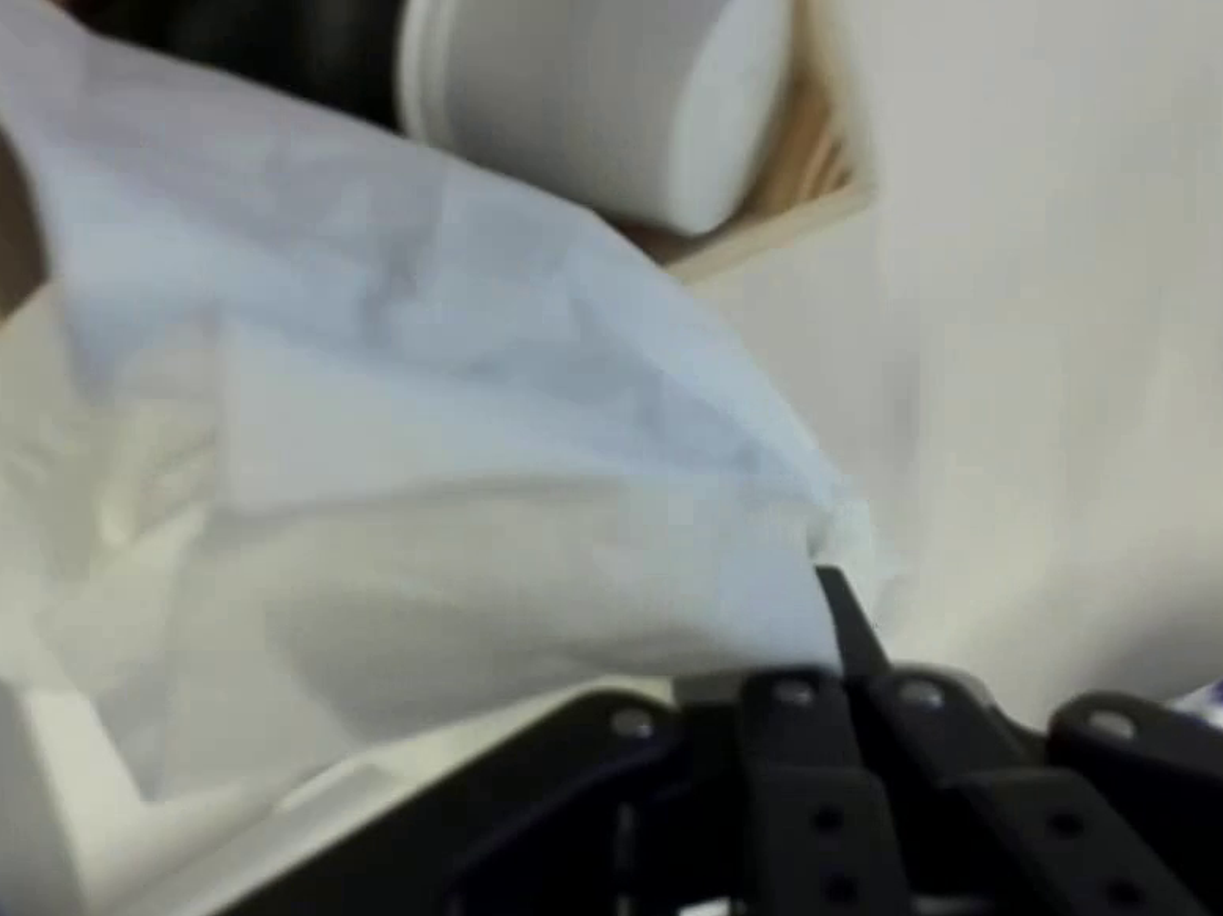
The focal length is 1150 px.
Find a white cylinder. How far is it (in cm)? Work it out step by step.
Pixel: (568, 82)
Endpoints: (401, 15), (774, 116)
Size in the image = √((774 − 401)² + (116 − 15)²) = 386 px
Physical size ≈ 5.5 cm
Depth = focal length × physical size ÷ size in the image = 1150 × 5.5 ÷ 386 = 16.4 cm
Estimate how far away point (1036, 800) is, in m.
0.101
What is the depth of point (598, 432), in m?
0.133
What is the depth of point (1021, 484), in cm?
29.1
